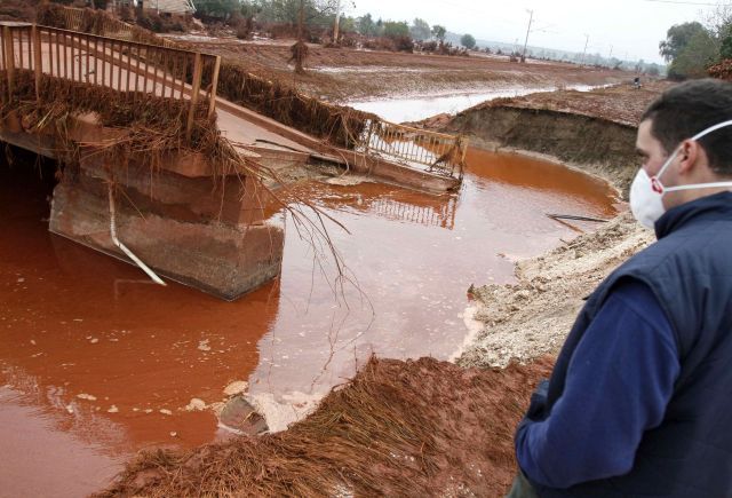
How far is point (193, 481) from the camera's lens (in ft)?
11.2

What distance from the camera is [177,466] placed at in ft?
11.8

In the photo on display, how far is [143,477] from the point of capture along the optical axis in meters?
3.50

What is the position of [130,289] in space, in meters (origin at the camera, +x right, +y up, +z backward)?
(-3.02, -0.51, -7.34)

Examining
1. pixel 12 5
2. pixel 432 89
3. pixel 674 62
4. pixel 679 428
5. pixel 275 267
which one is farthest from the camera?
pixel 674 62

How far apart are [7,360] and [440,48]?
65.7m

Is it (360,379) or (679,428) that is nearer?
(679,428)

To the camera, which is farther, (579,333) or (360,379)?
(360,379)

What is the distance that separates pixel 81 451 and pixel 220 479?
1827mm

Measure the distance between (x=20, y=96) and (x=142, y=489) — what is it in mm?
6197

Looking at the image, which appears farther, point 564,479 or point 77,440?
point 77,440

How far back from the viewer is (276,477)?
3.46m

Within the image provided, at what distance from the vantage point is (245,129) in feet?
37.7

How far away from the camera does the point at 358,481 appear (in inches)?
136

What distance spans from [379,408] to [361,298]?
12.5ft

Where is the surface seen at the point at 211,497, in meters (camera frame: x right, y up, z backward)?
(-0.89, -1.43, -3.28)

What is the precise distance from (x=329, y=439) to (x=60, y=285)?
496 cm

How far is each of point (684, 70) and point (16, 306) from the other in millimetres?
70095

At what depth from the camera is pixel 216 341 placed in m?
6.49

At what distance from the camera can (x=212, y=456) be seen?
3.71 m

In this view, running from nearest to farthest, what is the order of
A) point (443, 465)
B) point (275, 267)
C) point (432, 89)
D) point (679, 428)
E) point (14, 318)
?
point (679, 428), point (443, 465), point (14, 318), point (275, 267), point (432, 89)

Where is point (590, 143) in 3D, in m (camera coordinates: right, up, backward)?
(9.15, 4.28, -23.27)

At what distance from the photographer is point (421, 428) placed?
403 cm
